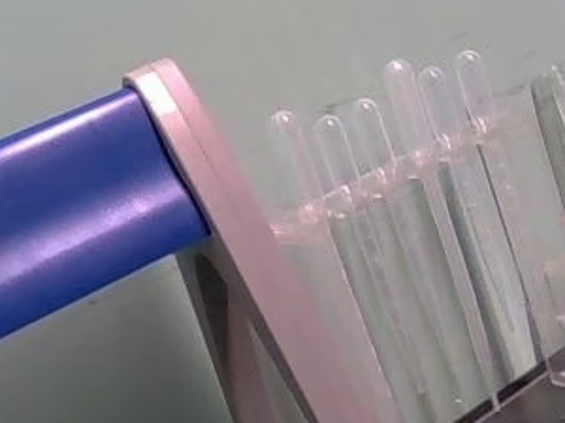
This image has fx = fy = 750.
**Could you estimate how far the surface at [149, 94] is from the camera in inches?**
Approximately 12.1in

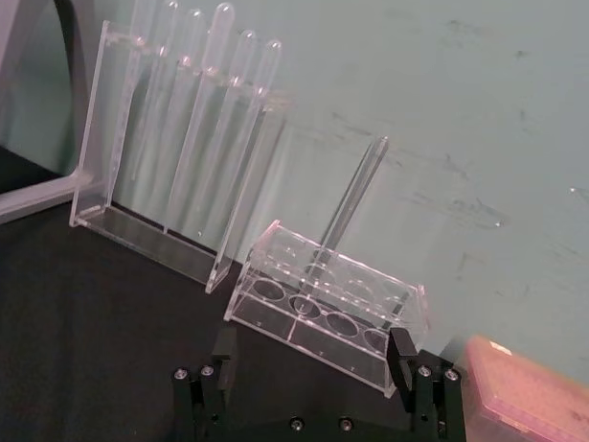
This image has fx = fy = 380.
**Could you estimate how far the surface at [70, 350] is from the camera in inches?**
Approximately 9.5in

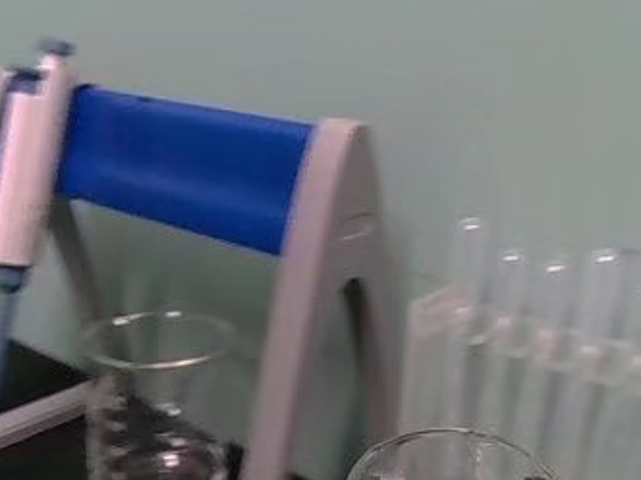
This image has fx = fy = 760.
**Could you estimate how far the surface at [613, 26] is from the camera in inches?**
Approximately 14.2in

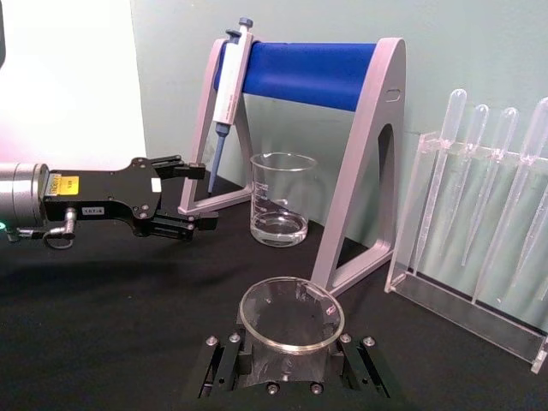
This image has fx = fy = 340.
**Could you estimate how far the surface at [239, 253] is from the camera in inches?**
Approximately 18.1in

